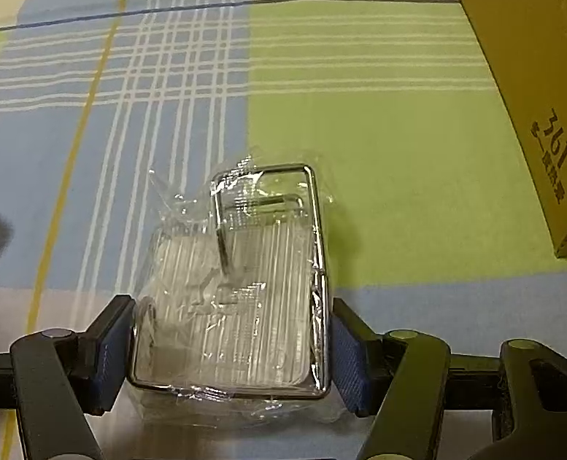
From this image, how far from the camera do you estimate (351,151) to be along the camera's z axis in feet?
0.719

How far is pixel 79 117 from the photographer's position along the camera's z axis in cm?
23.4

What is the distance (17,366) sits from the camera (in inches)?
3.28

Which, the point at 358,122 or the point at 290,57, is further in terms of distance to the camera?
the point at 290,57

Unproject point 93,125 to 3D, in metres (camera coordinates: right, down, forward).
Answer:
(-0.085, -0.047, 0.231)

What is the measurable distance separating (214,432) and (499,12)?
0.685 ft

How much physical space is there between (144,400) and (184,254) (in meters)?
0.042

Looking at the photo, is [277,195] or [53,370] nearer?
[53,370]

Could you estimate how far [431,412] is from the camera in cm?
7.5

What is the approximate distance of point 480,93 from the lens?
23.7 cm

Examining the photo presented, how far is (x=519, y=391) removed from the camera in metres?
0.077

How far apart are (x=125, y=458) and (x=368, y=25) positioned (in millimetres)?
228

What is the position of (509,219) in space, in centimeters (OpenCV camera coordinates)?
(8.8, -0.3, 19.9)

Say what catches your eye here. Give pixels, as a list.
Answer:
- clear wrapped packet (238, 303)

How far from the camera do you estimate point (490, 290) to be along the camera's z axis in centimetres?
18.2

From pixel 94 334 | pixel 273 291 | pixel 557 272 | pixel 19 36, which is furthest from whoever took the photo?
pixel 19 36

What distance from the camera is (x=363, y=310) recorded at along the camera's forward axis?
18.0 centimetres

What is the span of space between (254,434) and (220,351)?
0.108ft
